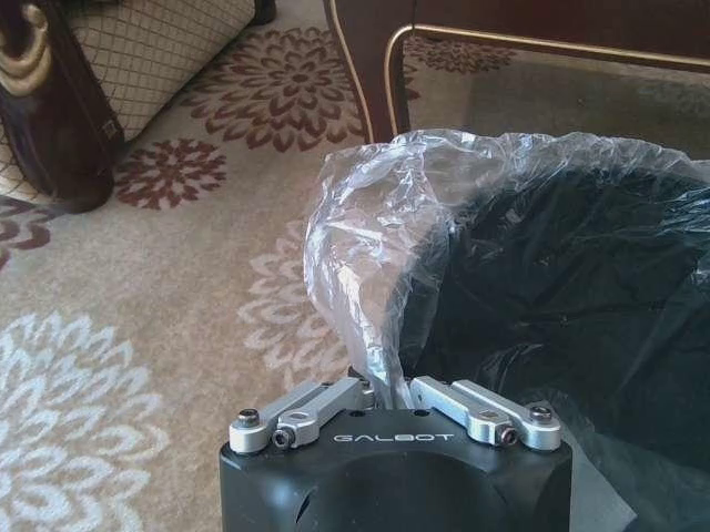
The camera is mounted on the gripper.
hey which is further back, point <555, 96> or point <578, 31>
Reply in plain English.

Point <555, 96> is the more distant one.

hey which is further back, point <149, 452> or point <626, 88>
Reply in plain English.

Point <626, 88> is the more distant one.

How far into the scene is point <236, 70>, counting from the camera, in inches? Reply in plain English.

I'd say 43.7 in.

